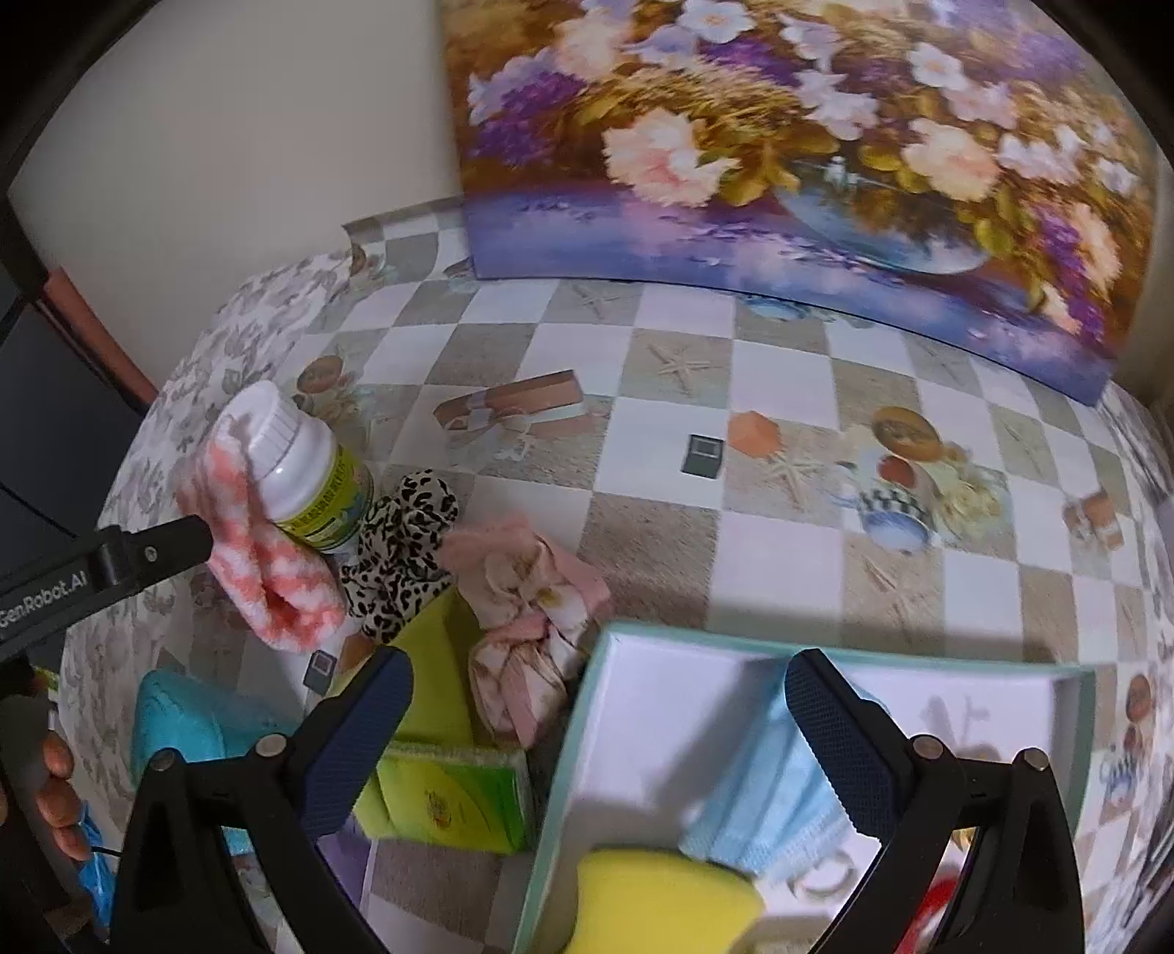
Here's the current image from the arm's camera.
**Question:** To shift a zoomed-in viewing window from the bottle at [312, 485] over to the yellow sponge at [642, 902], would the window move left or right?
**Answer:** right

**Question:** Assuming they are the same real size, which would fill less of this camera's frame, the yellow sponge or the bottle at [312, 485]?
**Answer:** the bottle

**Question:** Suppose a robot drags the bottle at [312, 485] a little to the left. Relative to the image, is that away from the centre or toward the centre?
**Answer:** away from the centre

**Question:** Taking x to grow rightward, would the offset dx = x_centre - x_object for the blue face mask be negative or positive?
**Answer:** negative

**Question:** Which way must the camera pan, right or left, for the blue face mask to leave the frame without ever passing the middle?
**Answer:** left

